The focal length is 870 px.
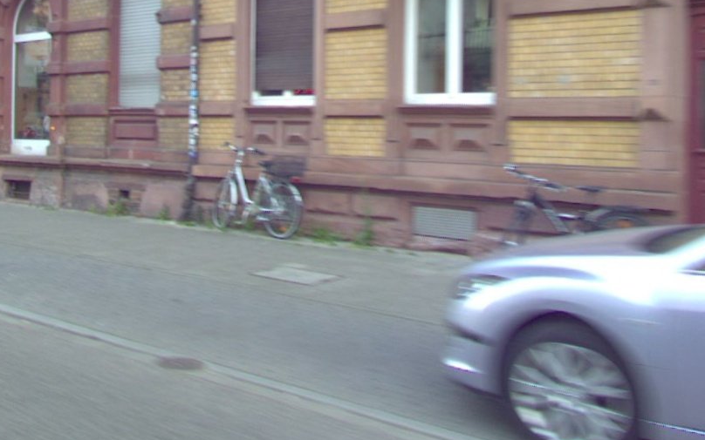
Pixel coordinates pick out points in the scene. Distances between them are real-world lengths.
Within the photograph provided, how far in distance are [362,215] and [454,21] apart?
2.77 m

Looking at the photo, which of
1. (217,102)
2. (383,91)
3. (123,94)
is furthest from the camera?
(123,94)

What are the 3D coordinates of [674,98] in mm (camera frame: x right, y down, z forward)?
(3028, -1152, 8614)

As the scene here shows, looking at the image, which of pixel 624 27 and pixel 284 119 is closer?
pixel 624 27

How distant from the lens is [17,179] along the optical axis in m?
14.8

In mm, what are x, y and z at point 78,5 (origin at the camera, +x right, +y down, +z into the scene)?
(-4574, -3459, 13848)

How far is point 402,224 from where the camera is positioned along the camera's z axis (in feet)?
34.2

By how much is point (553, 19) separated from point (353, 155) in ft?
9.59

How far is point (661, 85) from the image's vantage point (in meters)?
8.63

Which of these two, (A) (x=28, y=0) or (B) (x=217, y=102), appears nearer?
(B) (x=217, y=102)

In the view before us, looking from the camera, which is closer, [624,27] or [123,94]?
[624,27]

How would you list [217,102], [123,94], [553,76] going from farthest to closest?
[123,94] → [217,102] → [553,76]

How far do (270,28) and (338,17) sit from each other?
1.29 meters

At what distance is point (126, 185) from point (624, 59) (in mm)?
7663

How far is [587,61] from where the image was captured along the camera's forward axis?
9.05 m

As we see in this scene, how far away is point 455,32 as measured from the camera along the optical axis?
10.1 metres

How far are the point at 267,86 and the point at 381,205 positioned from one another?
8.32ft

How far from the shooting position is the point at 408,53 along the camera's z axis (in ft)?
34.2

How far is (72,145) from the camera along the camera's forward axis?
1416 centimetres

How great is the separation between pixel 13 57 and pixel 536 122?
10.2 metres

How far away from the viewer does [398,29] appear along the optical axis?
33.8 feet

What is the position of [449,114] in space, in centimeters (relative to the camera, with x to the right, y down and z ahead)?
(109, -117, 1001)

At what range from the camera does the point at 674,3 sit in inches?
335
